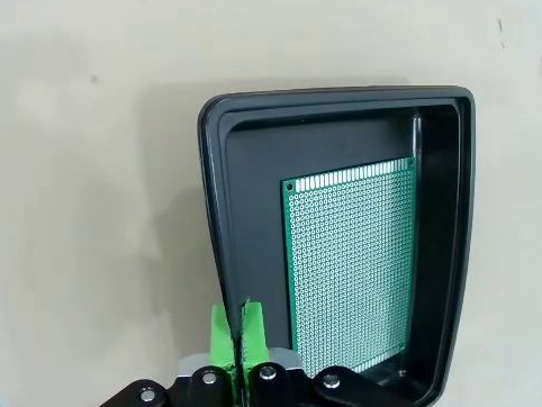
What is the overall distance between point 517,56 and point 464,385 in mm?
259

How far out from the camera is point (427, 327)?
0.658 ft

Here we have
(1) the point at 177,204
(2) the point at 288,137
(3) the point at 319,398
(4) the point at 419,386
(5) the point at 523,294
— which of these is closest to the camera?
(3) the point at 319,398

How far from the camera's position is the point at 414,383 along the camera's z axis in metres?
0.211

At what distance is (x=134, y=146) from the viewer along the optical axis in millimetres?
168

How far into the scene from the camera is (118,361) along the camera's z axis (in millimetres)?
186

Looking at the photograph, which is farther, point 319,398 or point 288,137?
point 288,137

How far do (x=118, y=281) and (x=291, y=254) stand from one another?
0.082 metres

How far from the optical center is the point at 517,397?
0.340 m

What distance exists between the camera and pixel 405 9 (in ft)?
0.647

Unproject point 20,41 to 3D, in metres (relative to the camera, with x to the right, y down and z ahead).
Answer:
(-0.106, -0.070, 0.140)

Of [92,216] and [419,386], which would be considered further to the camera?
[419,386]

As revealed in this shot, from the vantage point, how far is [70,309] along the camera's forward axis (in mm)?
172

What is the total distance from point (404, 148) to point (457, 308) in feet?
0.281

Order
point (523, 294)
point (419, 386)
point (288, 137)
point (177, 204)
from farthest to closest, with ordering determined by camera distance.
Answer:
1. point (523, 294)
2. point (419, 386)
3. point (177, 204)
4. point (288, 137)

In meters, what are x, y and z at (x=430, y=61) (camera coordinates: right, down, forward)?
(0.091, -0.080, 0.209)

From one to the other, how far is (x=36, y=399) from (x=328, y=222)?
0.179 m

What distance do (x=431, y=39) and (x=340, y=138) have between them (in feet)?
0.326

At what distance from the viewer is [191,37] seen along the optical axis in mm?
165

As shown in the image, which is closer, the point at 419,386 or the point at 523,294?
the point at 419,386

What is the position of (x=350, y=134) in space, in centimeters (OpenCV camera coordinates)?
(3.4, -2.9, 16.9)

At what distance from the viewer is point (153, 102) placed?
0.546 feet

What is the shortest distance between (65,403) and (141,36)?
0.621ft
